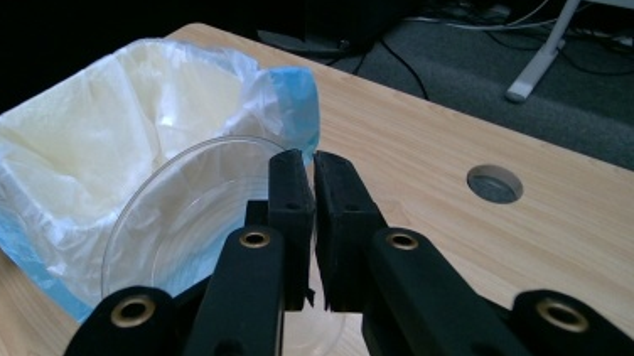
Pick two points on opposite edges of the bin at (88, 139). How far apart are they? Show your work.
Physical size ~ 21.5 cm
Edges: (0, 246), (257, 66)
Size in pixels = sqrt((257 - 0)**2 + (246 - 66)**2) = 314 px
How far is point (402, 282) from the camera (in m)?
0.060
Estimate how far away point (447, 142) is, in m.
0.400
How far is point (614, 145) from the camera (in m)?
1.198
